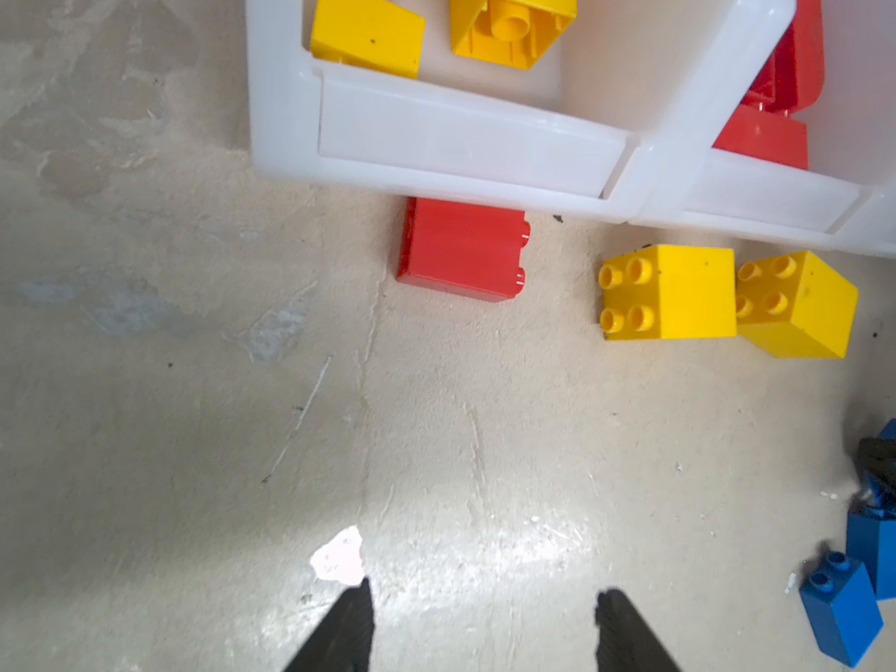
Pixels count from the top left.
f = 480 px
fingertip plane to the small yellow brick located at 366,33 ... 10.1 cm
sideways move to the small yellow brick located at 366,33 ... 3.7 cm left
the small yellow brick located at 366,33 height off gripper centerline, wrist view ... 10.2 cm up
